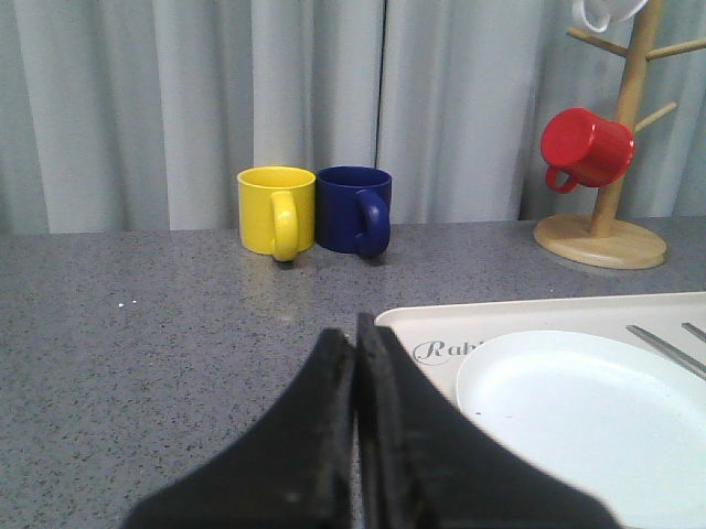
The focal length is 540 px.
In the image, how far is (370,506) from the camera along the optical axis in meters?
0.095

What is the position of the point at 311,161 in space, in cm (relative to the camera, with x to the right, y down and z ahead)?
(-5.5, -10.1, 69.5)

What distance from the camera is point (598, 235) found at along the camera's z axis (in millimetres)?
662

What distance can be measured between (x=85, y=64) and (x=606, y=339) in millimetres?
590

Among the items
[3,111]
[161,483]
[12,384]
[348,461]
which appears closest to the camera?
[348,461]

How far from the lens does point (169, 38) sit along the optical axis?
58.9cm

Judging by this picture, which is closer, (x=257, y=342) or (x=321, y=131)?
(x=257, y=342)

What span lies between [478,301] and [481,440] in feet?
1.524

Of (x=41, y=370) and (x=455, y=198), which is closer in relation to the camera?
(x=41, y=370)

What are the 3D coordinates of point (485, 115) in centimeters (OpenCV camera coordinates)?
(16.5, -15.7, 68.0)

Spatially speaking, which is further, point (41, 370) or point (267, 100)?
point (267, 100)

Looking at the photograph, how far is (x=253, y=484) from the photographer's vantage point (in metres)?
0.062

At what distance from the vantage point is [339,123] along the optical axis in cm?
66.2

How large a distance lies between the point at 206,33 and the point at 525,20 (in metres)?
0.367

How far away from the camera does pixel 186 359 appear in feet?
1.387

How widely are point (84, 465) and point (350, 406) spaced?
29.2 cm

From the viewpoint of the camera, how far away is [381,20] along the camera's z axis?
62.4 cm

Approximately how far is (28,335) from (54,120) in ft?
0.888

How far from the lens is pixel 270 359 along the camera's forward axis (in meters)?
0.426

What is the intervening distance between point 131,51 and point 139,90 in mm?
44

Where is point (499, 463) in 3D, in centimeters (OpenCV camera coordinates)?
(1.8, 2.8, 6.7)

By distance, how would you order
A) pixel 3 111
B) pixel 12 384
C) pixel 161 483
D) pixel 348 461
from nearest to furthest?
pixel 348 461 → pixel 161 483 → pixel 12 384 → pixel 3 111

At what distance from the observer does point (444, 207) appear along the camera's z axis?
2.397ft
